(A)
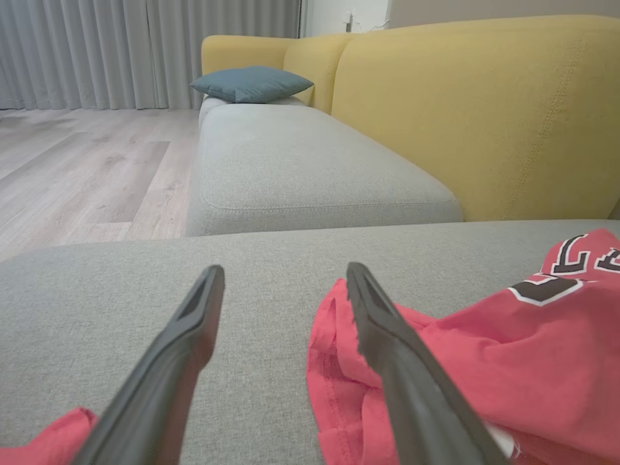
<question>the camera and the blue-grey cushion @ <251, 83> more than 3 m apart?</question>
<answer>no</answer>
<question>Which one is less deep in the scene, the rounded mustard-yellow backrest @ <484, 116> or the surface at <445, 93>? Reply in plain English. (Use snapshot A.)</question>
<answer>The nearer one is the rounded mustard-yellow backrest @ <484, 116>.</answer>
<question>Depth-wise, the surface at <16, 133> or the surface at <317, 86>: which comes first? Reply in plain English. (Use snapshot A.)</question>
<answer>The surface at <317, 86>, it seems.</answer>
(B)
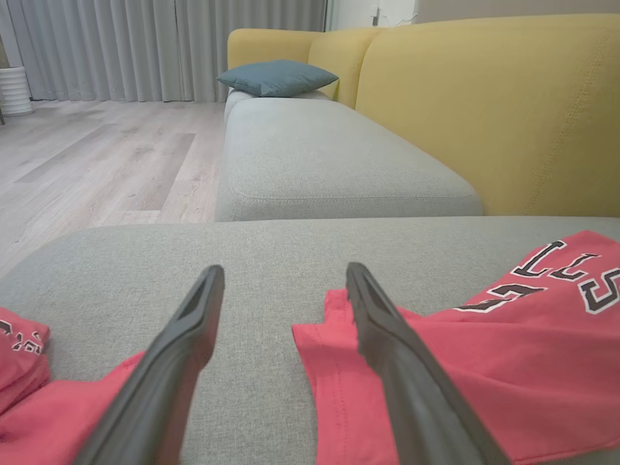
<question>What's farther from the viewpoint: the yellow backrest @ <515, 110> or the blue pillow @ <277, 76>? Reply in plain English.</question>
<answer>The more distant is the blue pillow.</answer>
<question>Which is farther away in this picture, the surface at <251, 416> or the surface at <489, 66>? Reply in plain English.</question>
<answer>The surface at <489, 66> is the more distant one.</answer>
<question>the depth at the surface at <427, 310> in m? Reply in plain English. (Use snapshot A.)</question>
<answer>Around 0.28 m.</answer>
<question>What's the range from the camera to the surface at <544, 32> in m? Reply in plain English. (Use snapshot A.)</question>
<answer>0.59 m from the camera.</answer>
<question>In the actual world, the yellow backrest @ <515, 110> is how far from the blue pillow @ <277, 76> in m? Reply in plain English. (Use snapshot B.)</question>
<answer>Somewhere around 1.19 m.</answer>
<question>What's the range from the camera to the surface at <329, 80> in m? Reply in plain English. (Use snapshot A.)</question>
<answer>It's roughly 1.58 m from the lens.</answer>
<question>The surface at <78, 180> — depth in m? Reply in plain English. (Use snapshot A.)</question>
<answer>Its depth is about 1.44 m.</answer>
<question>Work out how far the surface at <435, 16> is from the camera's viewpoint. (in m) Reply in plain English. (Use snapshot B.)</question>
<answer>1.48 m from the camera.</answer>
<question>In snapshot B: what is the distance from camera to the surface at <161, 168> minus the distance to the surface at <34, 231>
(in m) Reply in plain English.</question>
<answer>0.59 m, approximately.</answer>
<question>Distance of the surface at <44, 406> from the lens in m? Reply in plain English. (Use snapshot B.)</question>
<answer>Roughly 0.16 m from the viewpoint.</answer>
